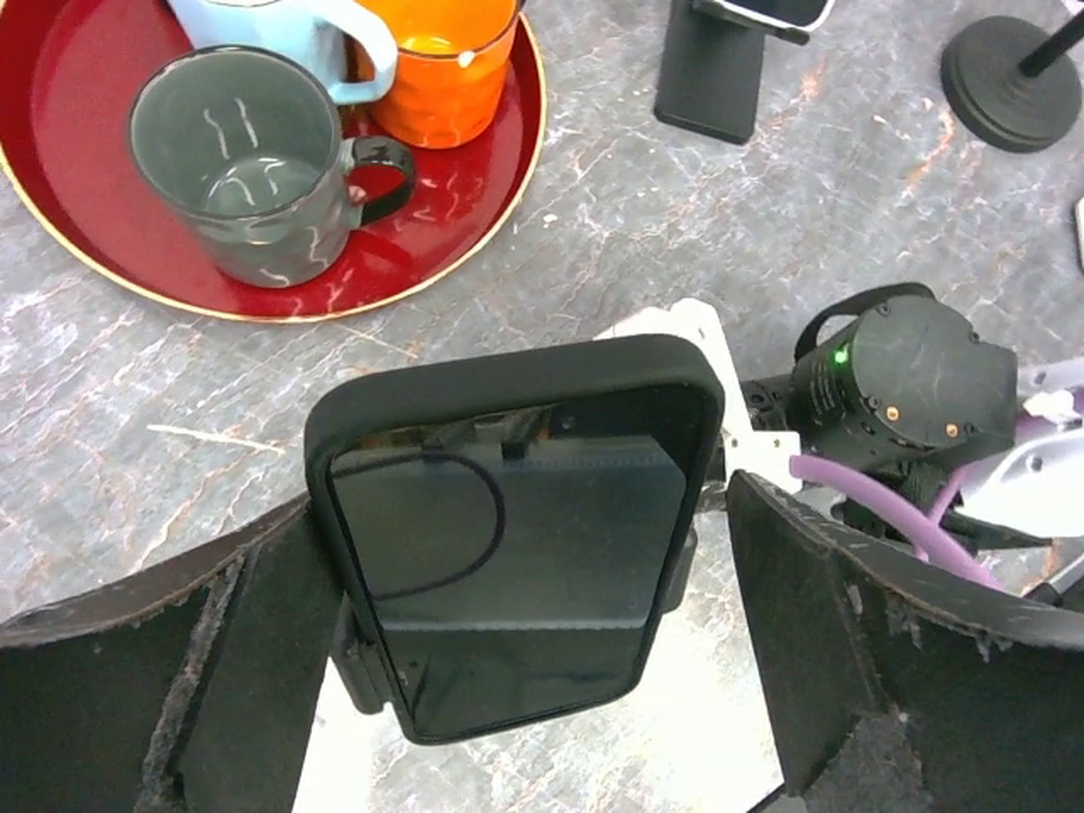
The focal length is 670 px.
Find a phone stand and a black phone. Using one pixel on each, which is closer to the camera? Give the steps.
Phone stand: at (1010, 80), depth ≈ 49.4 cm
Black phone: at (505, 498), depth ≈ 13.4 cm
Compare the depths: 13.4 < 49.4
Closer: black phone
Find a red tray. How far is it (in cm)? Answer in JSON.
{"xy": [77, 60], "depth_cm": 38.2}
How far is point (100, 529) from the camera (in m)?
0.330
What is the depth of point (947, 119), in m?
0.494
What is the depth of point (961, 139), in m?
0.492
